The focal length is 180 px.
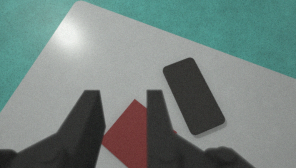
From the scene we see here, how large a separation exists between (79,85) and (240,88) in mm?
325

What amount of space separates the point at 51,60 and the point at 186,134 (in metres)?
0.316

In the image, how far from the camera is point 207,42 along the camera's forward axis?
1.319 feet

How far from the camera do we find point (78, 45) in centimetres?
40.1

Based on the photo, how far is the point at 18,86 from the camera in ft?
1.222

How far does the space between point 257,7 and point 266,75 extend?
17.2cm

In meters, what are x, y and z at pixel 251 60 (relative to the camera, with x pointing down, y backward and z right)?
(-0.048, -0.388, 0.219)

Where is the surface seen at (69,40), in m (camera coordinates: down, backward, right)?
(-0.097, -0.405, -0.174)

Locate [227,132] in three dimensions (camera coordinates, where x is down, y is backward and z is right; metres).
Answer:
(0.091, -0.342, 0.150)

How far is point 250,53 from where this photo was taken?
39.3 cm

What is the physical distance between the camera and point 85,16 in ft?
1.394

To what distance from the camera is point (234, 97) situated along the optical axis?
36.3cm

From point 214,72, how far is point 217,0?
18.7cm

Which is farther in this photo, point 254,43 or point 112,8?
point 112,8

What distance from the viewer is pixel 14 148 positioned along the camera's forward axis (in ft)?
1.099

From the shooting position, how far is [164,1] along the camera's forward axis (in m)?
0.437

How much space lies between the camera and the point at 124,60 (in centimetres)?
38.9

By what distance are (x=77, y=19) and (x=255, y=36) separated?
0.403 metres

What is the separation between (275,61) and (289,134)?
148 mm
